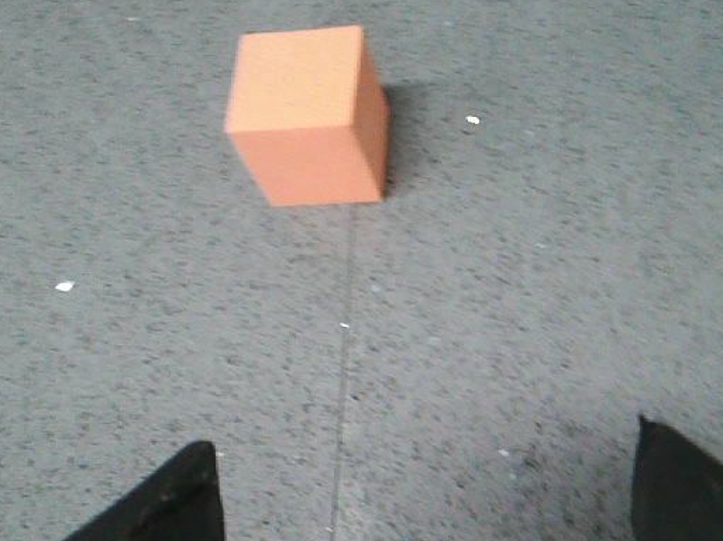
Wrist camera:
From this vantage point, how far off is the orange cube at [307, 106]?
318 mm
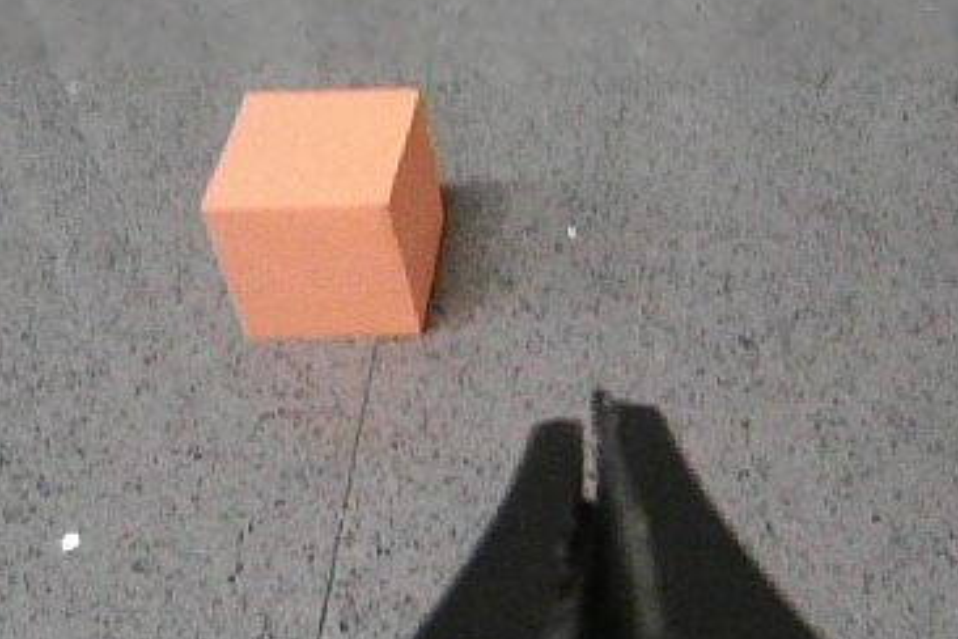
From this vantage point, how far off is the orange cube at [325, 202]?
399 mm
